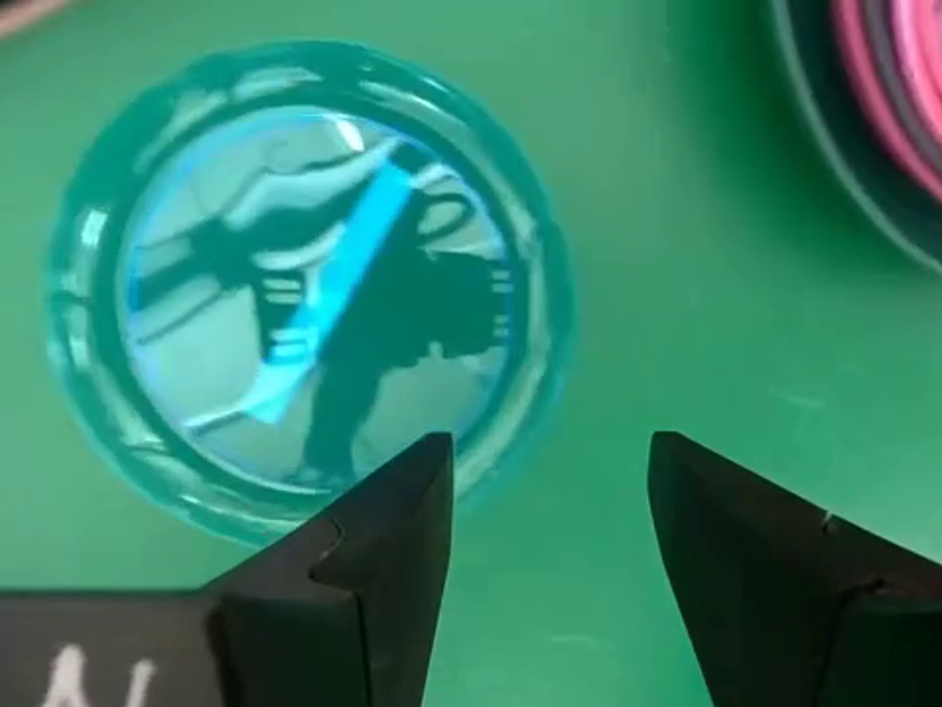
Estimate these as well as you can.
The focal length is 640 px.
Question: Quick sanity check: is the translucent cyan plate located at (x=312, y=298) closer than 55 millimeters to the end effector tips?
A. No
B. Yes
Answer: A

